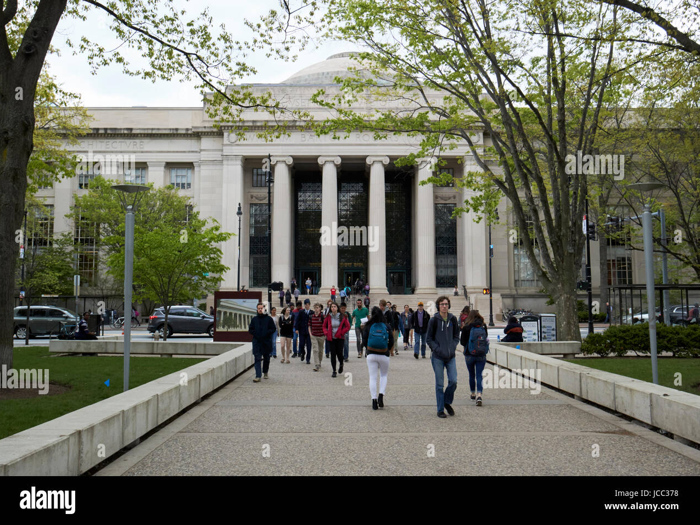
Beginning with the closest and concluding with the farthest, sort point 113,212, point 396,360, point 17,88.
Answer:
point 17,88 < point 396,360 < point 113,212

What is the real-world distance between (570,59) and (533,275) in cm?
4127

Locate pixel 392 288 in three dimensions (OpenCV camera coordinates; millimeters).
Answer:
(4181, 2582, 58069)

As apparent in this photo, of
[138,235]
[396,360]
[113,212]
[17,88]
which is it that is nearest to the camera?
[17,88]

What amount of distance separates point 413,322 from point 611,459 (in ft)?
44.4

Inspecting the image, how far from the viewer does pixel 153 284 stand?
82.0 feet

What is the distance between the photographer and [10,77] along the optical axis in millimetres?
10710

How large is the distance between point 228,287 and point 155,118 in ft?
62.9

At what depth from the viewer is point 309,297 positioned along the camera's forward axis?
161 feet

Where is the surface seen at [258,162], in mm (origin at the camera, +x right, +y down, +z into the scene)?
(-8670, -9419, 55456)

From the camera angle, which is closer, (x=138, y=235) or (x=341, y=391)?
(x=341, y=391)

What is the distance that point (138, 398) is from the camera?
8.01m

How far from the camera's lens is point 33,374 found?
38.3 feet

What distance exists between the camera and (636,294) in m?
22.6

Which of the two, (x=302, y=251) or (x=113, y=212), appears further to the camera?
(x=302, y=251)

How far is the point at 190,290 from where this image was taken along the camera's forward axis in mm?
27911

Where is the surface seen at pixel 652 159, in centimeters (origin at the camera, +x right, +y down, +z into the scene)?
(1563, -532, 3035)

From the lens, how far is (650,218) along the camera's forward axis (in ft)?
32.9

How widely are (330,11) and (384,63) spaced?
2.21 m

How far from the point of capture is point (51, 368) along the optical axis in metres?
13.3

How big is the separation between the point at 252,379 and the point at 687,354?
488 inches

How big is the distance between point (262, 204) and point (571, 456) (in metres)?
50.9

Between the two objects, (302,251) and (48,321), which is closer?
(48,321)
